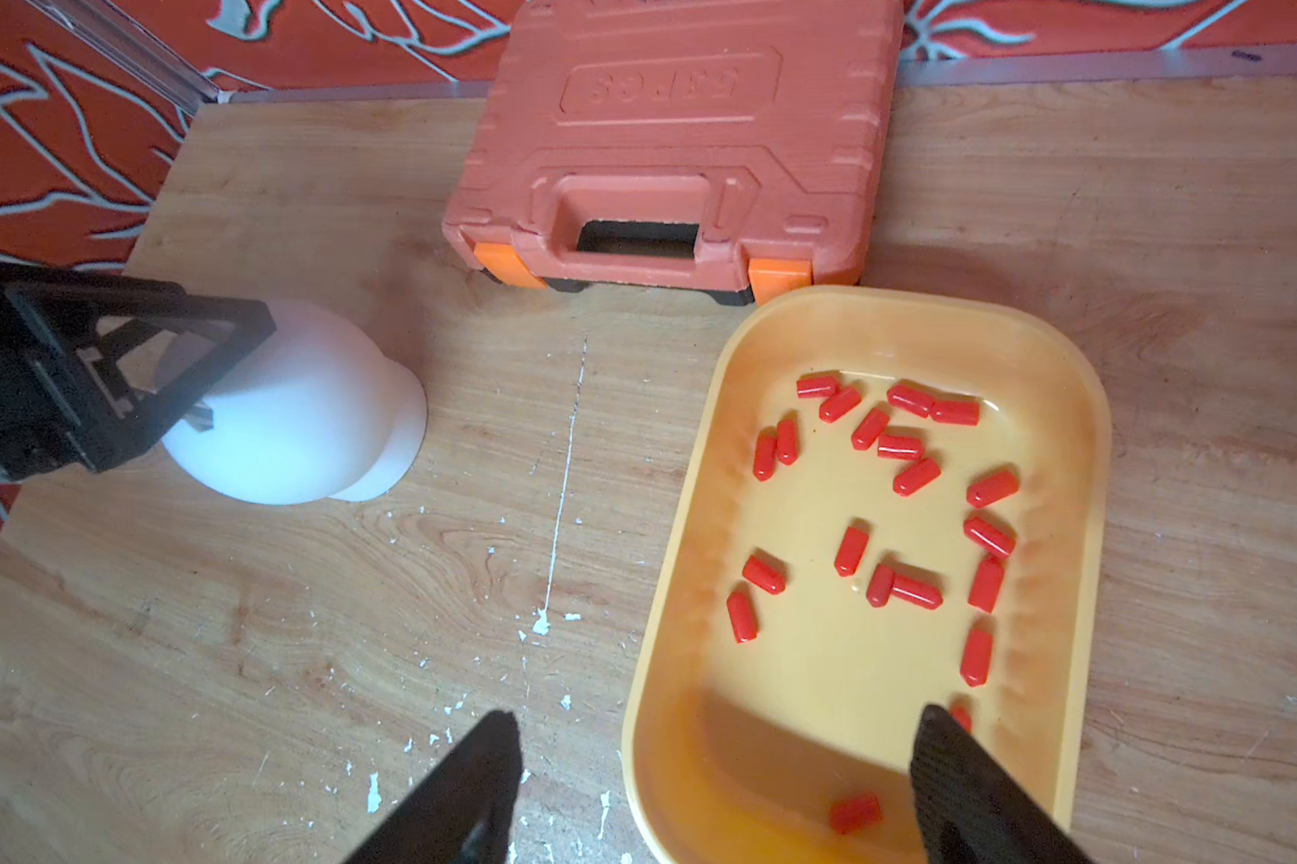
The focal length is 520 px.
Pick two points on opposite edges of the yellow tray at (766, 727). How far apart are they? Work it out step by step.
Actual size ≈ 17.1 cm
Opposite edges: (658, 584), (1090, 632)
Size in the image = √((1090 − 658)² + (632 − 584)²) = 435 px
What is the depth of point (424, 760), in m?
0.316
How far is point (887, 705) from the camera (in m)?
0.258
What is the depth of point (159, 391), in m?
0.229
